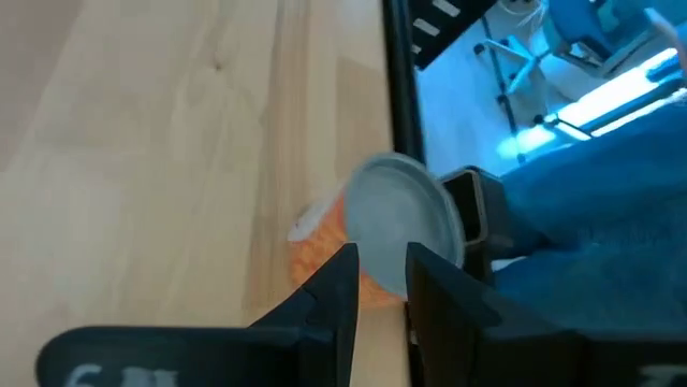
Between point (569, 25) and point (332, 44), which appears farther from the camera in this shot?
point (569, 25)

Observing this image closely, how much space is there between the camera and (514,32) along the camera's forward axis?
2.637 meters

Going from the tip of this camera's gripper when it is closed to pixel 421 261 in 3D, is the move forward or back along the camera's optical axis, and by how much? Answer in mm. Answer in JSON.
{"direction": "back", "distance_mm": 21}

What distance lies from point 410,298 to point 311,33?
21.7 centimetres

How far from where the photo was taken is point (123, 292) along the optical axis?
0.442 feet

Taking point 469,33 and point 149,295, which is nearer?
point 149,295

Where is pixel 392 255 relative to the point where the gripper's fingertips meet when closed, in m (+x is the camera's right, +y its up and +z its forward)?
(0.009, -0.005, 0.032)

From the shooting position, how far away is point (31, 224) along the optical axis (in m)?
0.127

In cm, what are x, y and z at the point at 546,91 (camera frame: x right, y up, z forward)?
(163.5, 85.7, 281.2)

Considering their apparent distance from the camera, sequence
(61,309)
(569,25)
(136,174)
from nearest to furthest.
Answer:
(61,309) < (136,174) < (569,25)

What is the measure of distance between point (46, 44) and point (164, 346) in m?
0.184

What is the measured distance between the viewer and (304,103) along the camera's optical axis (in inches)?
8.70

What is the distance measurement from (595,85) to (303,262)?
3150mm

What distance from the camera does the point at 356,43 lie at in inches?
10.81

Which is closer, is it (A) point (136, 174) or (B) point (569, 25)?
(A) point (136, 174)

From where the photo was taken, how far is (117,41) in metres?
0.171

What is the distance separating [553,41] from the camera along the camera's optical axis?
214.9 centimetres

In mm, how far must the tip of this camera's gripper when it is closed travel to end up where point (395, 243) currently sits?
38

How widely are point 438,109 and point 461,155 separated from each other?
28.0 centimetres

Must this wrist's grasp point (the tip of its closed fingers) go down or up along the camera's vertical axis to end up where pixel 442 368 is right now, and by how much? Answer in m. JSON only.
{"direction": "down", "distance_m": 0.017}

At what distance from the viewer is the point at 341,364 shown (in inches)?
2.61

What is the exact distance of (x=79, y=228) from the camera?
135mm

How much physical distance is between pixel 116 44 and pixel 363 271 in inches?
6.40

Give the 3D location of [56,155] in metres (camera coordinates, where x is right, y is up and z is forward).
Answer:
(-0.118, 0.017, 0.139)

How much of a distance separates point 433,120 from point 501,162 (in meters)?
0.566

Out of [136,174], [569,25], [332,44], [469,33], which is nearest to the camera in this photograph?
[136,174]

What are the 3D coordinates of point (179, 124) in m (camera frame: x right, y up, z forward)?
(-0.083, 0.036, 0.172)
